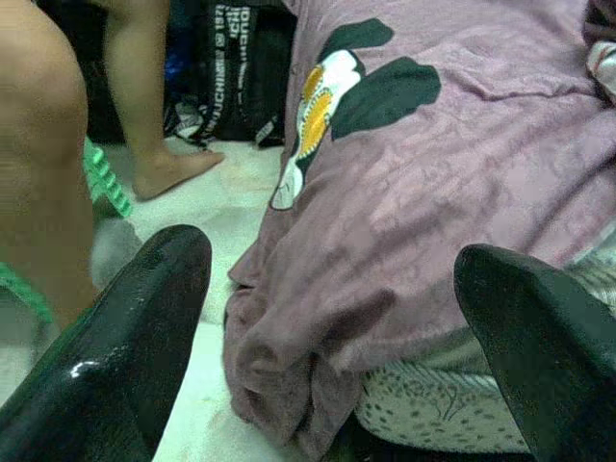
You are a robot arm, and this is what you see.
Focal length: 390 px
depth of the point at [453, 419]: 272 mm
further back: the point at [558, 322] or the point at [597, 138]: The point at [597, 138]
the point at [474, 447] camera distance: 308 mm
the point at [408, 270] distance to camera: 197 mm
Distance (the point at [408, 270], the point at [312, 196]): 146 mm
